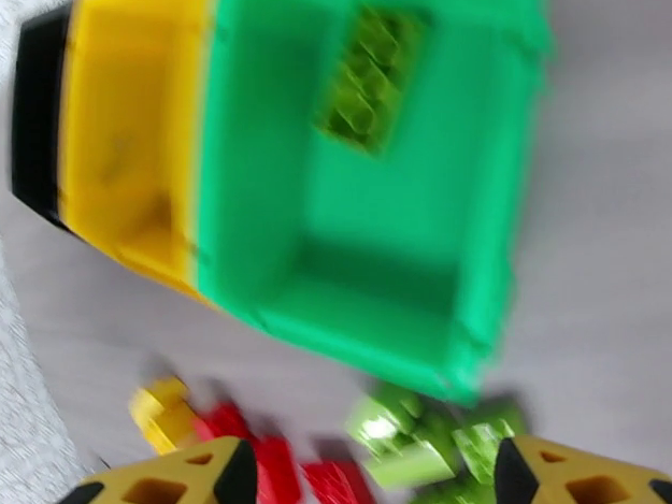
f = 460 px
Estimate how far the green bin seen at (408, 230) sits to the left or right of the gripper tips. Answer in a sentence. Relative to the jaws, the side-to-side position of the green bin seen at (408, 230) is 1.0 cm right.
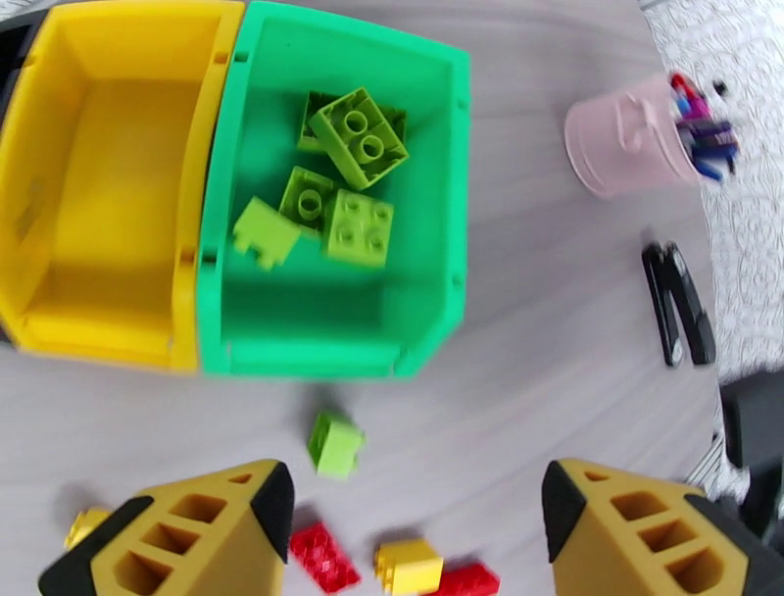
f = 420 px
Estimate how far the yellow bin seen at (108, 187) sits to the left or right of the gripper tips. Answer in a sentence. Relative to the jaws, the side-to-side position of the yellow bin seen at (108, 187) is 17.4 cm left.
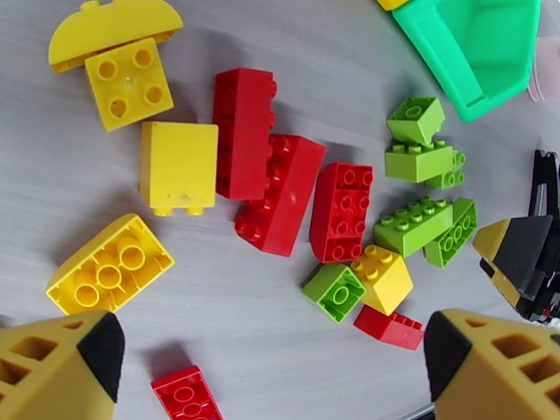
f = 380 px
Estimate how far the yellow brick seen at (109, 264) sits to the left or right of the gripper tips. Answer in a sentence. Relative to the jaws, the side-to-side position of the yellow brick seen at (109, 264) is 7.5 cm left.
